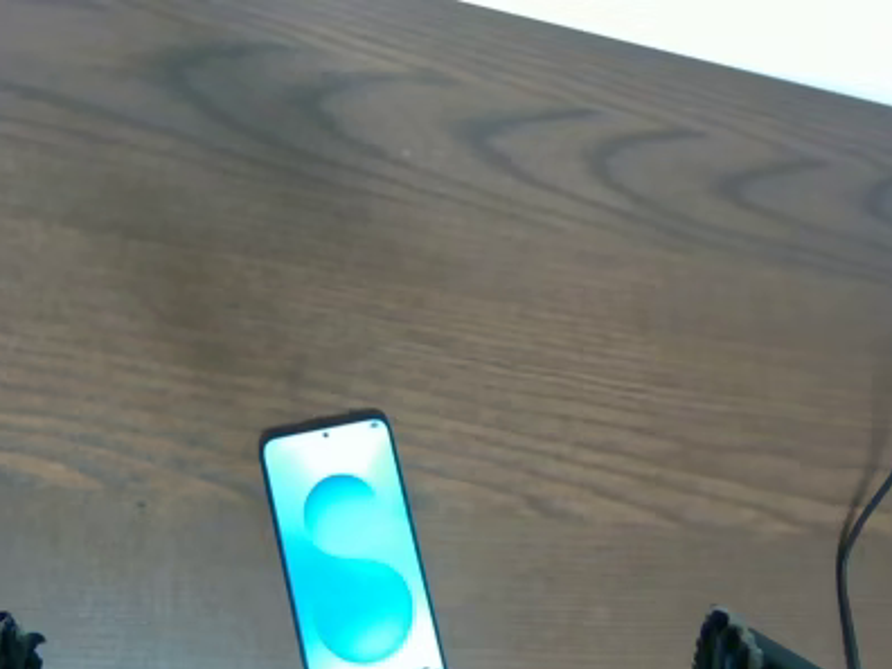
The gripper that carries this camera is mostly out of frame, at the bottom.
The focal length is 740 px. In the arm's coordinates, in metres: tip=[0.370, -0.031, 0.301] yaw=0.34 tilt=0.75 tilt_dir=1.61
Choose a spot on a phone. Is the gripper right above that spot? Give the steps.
Phone: at (359, 598)
Where the gripper would land: (216, 610)
Offset right in the image ≈ 0.074 m
Offset up in the image ≈ 0.007 m
Image right, in the arm's axes = (cos(yaw), sin(yaw)) = (cos(0.34), sin(0.34)) = (0.943, 0.333)
Image up, in the arm's axes = (-sin(yaw), cos(yaw)) = (-0.333, 0.943)
Move = offset right * image right + offset up * image up = 0.074 * (0.943, 0.333) + 0.007 * (-0.333, 0.943) = (0.067, 0.031) m
Target = tip + move = (0.370, -0.031) + (0.067, 0.031) = (0.437, 0.000) m
Length of the move = sqrt(0.067^2 + 0.031^2) = 0.074 m
Lined up (within 0.02 m)? 0.074 >= 0.02, so no
